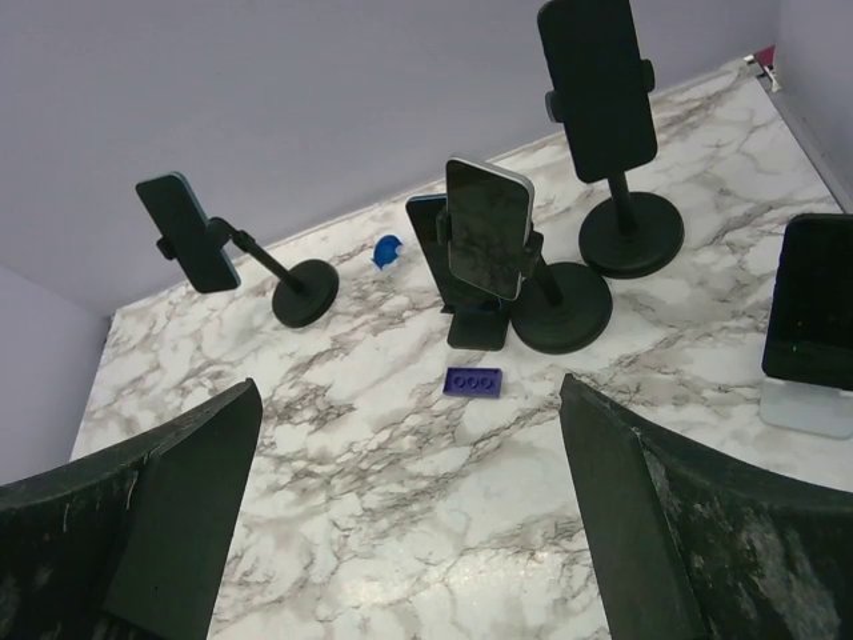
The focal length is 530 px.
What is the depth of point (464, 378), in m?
0.592
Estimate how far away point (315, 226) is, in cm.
86.0
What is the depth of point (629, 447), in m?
0.094
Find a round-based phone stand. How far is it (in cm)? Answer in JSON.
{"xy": [300, 300], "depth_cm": 76.4}
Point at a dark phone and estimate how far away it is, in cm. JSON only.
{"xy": [591, 46], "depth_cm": 41.0}
